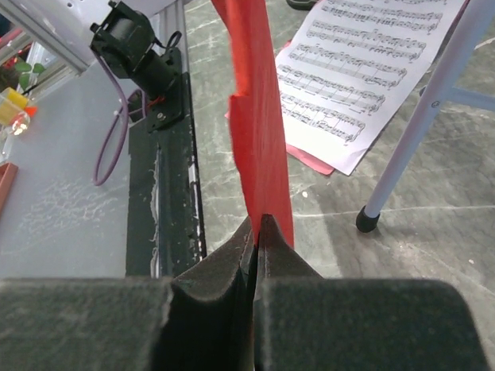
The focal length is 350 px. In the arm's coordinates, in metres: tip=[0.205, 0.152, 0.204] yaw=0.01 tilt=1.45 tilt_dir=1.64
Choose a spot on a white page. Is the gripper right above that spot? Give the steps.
White page: pixel (355, 60)
Going straight down, the gripper lands at: (365, 309)
Offset right in the image: about 0.031 m (measured in the arm's xy plane; from this camera angle, the point appears left of the landing spot)
Offset up in the image: about 0.304 m
Image right, in the arm's axes = (cos(yaw), sin(yaw)) = (cos(0.01), sin(0.01)) = (1.000, 0.010)
Image up, in the arm's axes = (-sin(yaw), cos(yaw)) = (-0.010, 1.000)
Move = offset right * image right + offset up * image up = 0.031 * (1.000, 0.010) + 0.304 * (-0.010, 1.000) = (0.028, 0.304) m
Goal = tip + move = (0.205, 0.152) + (0.028, 0.304) = (0.233, 0.456) m
Length of the move = sqrt(0.028^2 + 0.304^2) = 0.305 m
Lined up (within 0.02 m)? 0.305 >= 0.02, so no
